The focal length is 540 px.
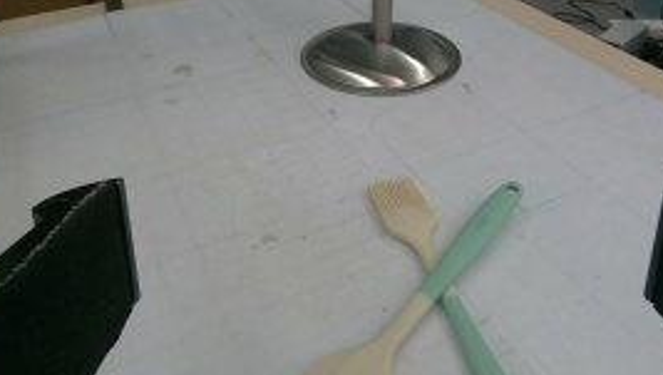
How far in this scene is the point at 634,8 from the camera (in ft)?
7.08

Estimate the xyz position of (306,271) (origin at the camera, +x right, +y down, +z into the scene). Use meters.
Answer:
(-0.014, 0.047, 0.303)

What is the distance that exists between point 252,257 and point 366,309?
7.4 centimetres

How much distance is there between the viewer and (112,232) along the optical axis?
78 millimetres

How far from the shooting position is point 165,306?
0.29m

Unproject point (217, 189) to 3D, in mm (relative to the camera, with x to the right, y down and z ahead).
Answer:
(-76, 2, 361)

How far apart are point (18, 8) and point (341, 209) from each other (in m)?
1.96

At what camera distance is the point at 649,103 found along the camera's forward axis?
0.43m

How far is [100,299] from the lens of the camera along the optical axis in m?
0.07

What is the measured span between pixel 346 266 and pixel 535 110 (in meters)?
0.22

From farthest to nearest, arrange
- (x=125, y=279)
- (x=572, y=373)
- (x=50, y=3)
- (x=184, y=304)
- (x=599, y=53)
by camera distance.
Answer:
1. (x=50, y=3)
2. (x=599, y=53)
3. (x=184, y=304)
4. (x=572, y=373)
5. (x=125, y=279)

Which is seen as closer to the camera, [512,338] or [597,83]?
[512,338]

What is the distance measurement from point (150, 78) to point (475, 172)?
298mm

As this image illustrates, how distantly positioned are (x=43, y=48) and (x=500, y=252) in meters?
0.48

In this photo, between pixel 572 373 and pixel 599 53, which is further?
pixel 599 53

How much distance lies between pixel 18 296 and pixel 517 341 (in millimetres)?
250

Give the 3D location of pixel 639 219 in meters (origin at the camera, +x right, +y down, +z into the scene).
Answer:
(0.188, 0.020, 0.329)

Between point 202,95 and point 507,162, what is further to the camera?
point 202,95

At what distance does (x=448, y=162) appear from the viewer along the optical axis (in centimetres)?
37.7

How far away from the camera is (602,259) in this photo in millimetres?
305

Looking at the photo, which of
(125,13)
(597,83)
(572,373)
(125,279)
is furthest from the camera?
(125,13)

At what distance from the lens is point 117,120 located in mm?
429

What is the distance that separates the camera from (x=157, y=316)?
11.12 inches
